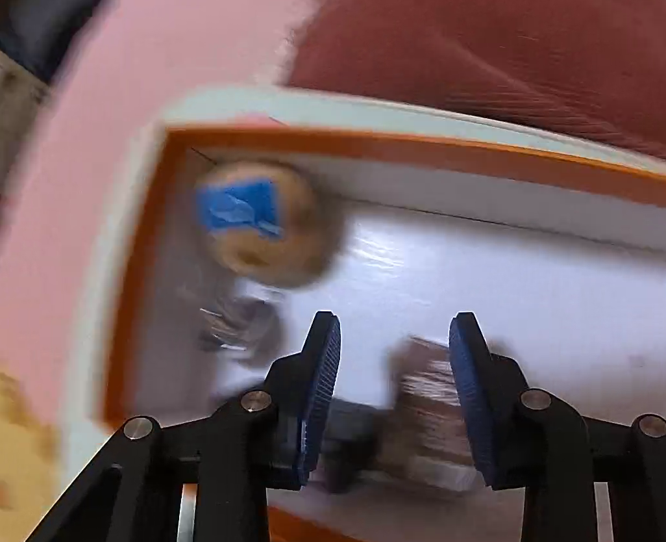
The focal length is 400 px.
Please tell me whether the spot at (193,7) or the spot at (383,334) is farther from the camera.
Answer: The spot at (193,7)
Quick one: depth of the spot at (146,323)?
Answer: 15.5 centimetres
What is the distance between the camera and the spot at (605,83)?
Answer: 14.1 centimetres
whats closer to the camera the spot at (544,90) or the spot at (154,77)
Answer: The spot at (544,90)
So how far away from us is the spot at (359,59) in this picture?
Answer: 19.2 centimetres
